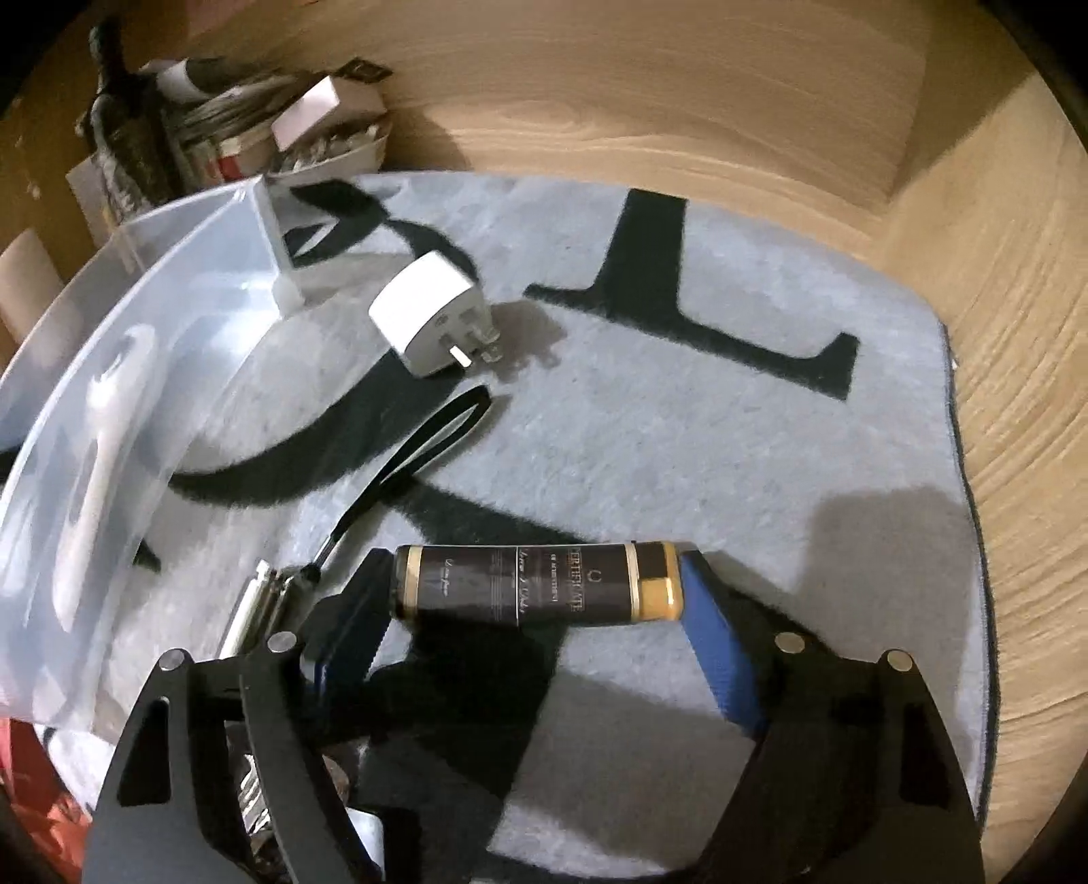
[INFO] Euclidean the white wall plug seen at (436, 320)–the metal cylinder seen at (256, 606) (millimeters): 112
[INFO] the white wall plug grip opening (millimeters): 39
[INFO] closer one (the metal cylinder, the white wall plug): metal cylinder
